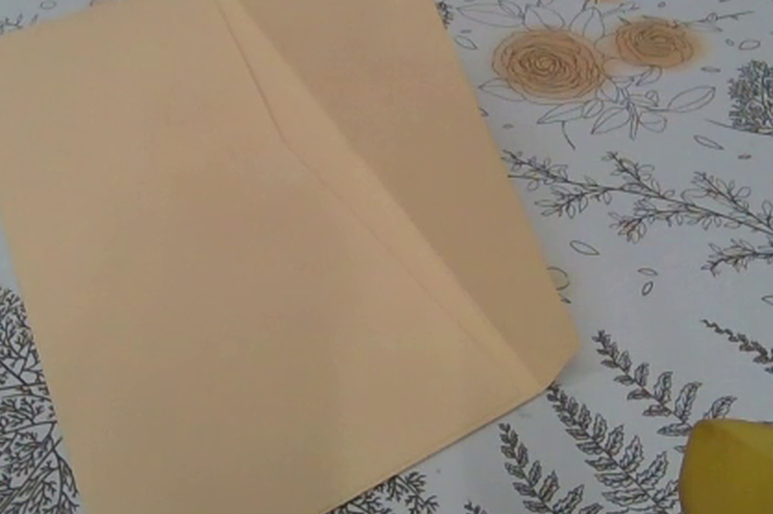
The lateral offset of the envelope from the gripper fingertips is 1.1 centimeters to the left.
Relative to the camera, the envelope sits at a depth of 21.0 centimeters.
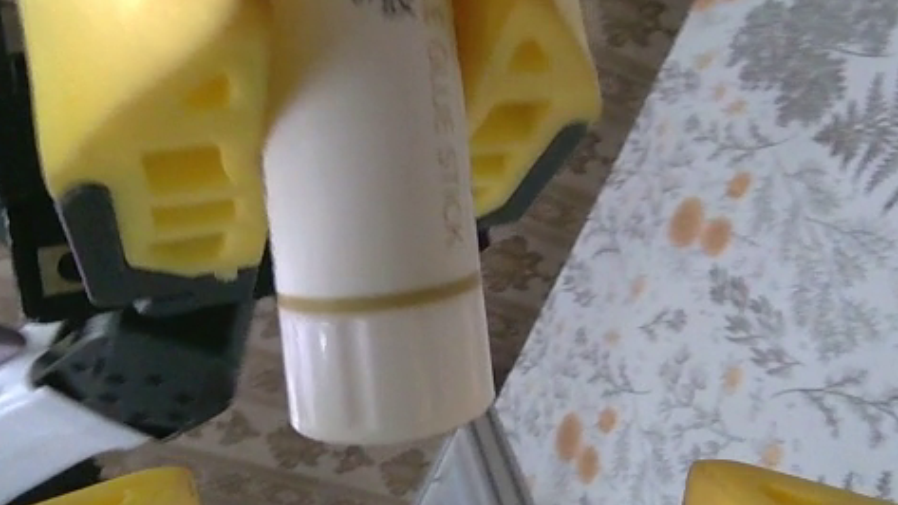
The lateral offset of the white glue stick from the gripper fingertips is 0.8 centimeters to the left.
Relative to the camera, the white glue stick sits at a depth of 7.9 centimeters.
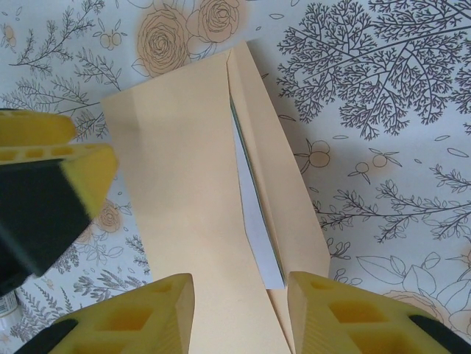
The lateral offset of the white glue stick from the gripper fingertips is 26.6 centimeters to the left.
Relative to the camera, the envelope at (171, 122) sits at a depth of 19.1 centimeters.
